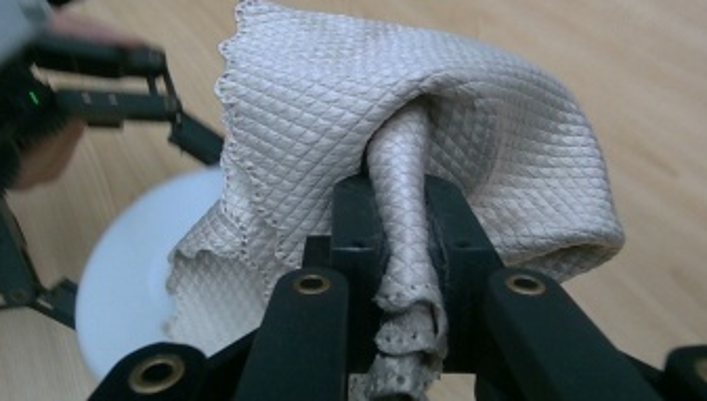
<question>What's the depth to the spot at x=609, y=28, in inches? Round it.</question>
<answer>13in</answer>
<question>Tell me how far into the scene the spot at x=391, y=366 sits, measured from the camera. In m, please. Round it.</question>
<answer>0.07m</answer>
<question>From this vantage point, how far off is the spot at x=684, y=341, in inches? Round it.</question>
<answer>9in</answer>
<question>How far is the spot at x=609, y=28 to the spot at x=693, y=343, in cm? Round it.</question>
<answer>23cm</answer>
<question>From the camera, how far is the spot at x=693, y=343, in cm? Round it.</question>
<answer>22cm</answer>
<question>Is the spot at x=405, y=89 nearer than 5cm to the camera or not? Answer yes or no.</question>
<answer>no</answer>
